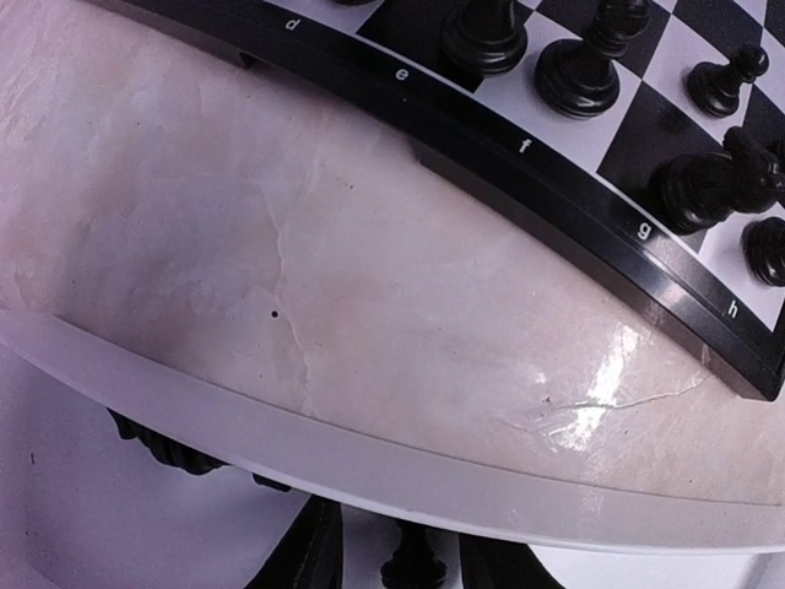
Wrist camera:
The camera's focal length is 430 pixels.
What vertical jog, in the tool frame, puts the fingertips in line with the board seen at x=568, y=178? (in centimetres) It's 7.2 centimetres up.
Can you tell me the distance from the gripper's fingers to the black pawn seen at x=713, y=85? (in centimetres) 13.0 centimetres in a straight line.
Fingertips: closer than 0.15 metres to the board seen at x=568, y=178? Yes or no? yes
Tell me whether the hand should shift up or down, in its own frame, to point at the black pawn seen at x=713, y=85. You'd move up.
